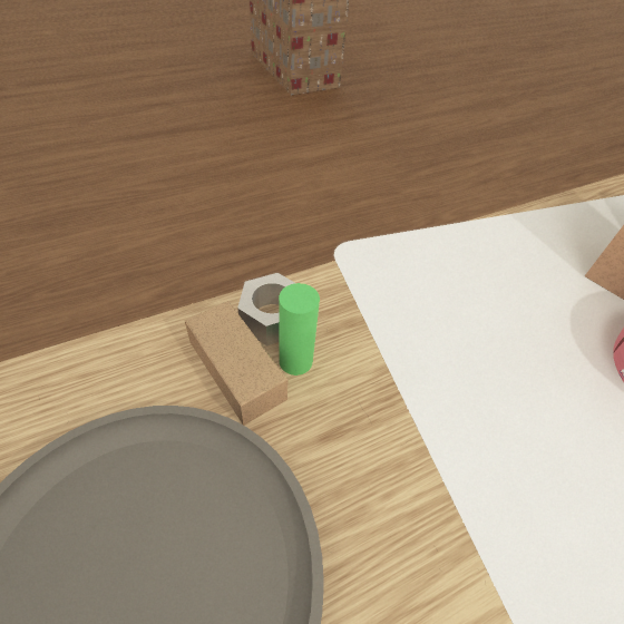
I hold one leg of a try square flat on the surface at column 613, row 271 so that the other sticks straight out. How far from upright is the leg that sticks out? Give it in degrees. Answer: 90
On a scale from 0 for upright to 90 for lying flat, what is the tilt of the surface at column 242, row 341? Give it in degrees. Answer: 90
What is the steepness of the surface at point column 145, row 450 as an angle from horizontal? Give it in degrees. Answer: 0
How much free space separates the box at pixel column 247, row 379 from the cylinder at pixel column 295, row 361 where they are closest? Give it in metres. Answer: 0.009
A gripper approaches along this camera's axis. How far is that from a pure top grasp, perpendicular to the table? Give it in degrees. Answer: 40
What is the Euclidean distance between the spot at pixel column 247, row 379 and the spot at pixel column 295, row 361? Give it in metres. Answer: 0.032
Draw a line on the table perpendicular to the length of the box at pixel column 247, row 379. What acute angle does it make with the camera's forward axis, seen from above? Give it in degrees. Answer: 55
